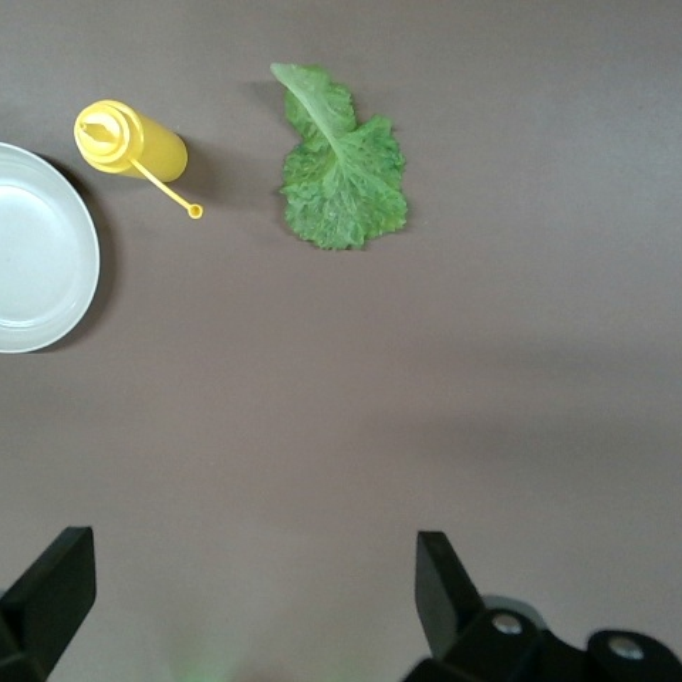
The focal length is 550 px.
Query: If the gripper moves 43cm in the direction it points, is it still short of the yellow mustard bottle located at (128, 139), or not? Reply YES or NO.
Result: NO
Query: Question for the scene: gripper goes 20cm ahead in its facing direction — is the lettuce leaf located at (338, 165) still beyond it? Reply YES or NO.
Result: YES
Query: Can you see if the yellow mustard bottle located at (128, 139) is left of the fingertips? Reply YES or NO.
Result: YES
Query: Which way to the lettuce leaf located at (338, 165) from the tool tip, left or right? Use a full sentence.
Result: Relative to the end effector, the lettuce leaf located at (338, 165) falls on the right.
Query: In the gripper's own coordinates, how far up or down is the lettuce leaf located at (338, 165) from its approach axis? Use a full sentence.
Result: The TCP, moving up or down in the gripper's own frame to center on the lettuce leaf located at (338, 165), needs to go 17.8cm up.
